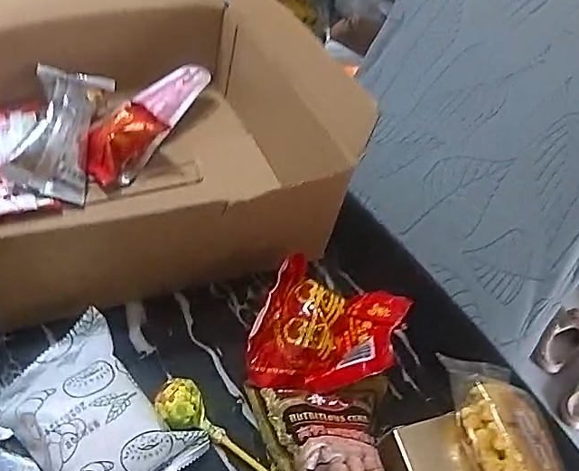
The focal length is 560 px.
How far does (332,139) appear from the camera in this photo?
1.175 ft

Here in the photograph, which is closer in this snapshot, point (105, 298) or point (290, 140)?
point (105, 298)

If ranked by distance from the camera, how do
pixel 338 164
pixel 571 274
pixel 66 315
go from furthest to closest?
pixel 571 274 > pixel 338 164 > pixel 66 315

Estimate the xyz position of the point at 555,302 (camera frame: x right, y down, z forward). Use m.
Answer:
(0.333, 0.069, 0.635)

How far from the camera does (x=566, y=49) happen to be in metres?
0.587

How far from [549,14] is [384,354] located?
0.542 m

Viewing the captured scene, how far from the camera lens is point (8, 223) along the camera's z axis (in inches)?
14.00

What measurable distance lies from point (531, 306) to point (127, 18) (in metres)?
0.544

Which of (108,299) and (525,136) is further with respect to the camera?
(525,136)

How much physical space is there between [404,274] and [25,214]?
10.94 inches

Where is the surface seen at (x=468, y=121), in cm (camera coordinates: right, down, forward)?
(22.3, -14.8, 66.3)

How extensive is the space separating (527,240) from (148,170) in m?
0.452

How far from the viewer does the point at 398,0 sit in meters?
0.690

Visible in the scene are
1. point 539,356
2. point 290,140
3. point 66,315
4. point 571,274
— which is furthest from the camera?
point 539,356

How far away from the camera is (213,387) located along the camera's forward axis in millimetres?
311

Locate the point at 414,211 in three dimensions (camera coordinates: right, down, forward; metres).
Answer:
(0.160, -0.033, 0.706)

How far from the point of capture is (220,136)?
1.529 feet

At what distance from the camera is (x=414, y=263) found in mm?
418

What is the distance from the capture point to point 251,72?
1.474 ft

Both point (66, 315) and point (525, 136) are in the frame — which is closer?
point (66, 315)

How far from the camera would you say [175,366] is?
31.5cm

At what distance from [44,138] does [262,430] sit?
9.80 inches

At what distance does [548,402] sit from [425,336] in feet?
3.565
